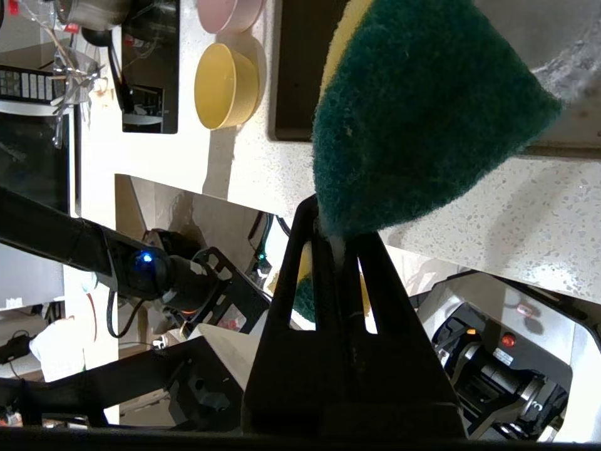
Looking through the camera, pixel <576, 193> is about 0.294 meters away.
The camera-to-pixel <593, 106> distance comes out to 0.463 meters.
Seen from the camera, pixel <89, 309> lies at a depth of 1.429 meters.
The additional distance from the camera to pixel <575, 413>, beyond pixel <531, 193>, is 0.524 meters.
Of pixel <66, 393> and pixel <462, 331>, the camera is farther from pixel <462, 331>.
